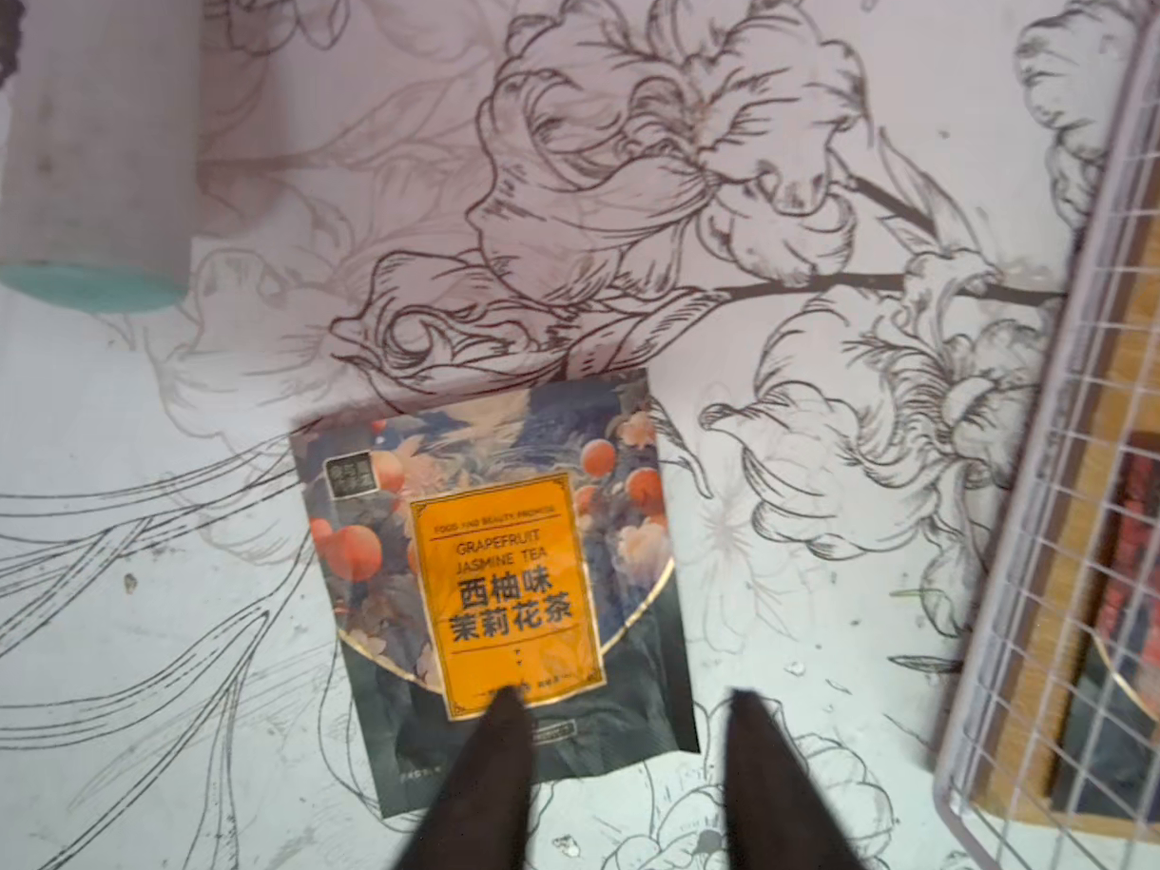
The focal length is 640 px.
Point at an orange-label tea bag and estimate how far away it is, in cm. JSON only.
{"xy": [503, 584], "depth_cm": 14.5}
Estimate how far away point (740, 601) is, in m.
0.160
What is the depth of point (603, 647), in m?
0.151
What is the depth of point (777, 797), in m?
0.071
